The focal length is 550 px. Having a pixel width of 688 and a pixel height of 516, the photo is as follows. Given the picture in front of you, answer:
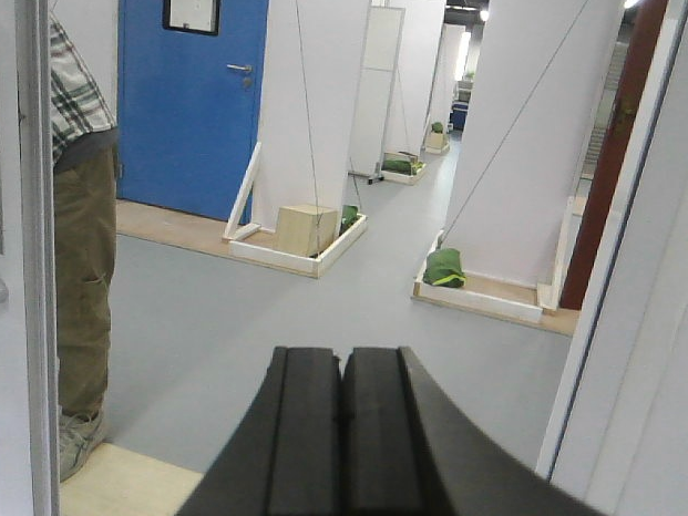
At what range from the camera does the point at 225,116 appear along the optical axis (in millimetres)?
3427

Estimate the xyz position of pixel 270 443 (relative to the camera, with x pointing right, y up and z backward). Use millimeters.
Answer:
(-11, -27, -82)

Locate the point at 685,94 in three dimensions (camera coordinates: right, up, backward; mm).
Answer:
(253, 122, -409)

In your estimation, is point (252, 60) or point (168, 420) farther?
point (252, 60)

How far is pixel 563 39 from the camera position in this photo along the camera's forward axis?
9.148 ft

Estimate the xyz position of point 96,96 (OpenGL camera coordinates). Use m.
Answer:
(-0.545, 0.356, -1.201)

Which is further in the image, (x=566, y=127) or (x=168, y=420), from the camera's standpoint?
(x=566, y=127)

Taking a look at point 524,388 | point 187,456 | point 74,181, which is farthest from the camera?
point 524,388

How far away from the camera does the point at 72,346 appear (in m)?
1.330

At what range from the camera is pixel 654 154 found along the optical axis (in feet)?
1.408

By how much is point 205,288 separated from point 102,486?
131.3 centimetres

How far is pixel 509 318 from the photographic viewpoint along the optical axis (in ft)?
9.002

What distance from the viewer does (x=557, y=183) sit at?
3.011 metres

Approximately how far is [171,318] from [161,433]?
2.483ft

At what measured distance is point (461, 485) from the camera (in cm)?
7.1

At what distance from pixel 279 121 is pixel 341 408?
132.16 inches

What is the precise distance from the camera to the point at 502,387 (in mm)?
2144

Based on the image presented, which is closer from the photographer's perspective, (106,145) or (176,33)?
(106,145)

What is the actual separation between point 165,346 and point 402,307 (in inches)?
45.34

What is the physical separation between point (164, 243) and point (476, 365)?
1.867 m

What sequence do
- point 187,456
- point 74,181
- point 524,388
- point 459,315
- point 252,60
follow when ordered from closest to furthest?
point 74,181 → point 187,456 → point 524,388 → point 459,315 → point 252,60

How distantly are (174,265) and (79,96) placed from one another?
177.0cm

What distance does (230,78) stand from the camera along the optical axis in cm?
334.3
